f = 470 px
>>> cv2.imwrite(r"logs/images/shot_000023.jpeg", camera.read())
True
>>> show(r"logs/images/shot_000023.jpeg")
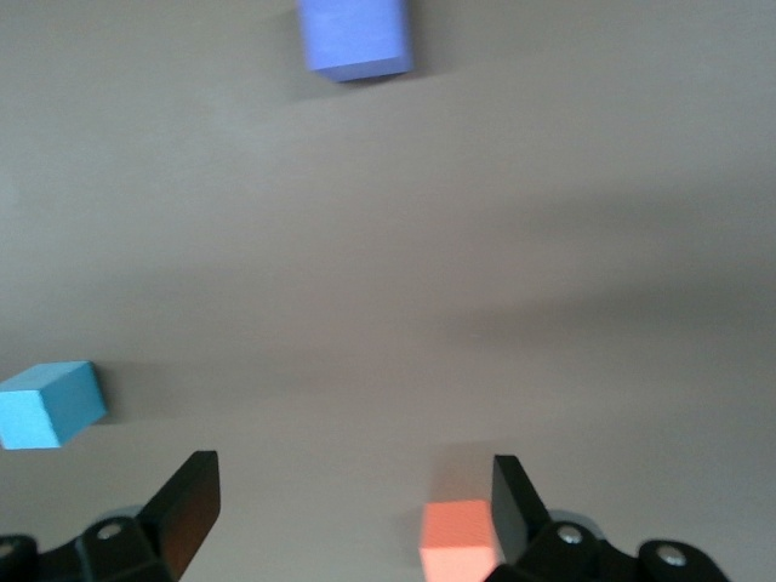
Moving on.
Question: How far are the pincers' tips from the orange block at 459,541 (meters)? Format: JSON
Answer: {"estimate_m": 0.304}

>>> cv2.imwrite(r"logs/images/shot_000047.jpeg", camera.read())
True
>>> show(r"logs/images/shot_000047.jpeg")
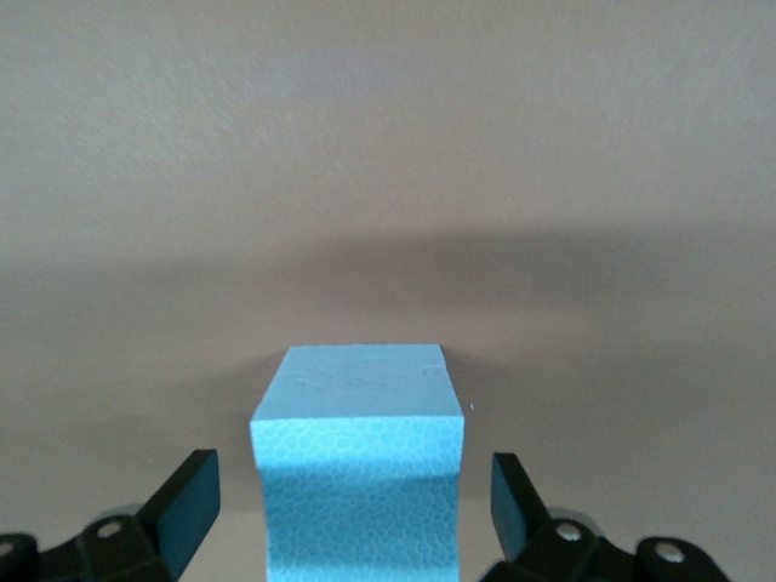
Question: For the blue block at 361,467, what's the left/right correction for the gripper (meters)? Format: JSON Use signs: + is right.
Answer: {"right_m": 0.002}

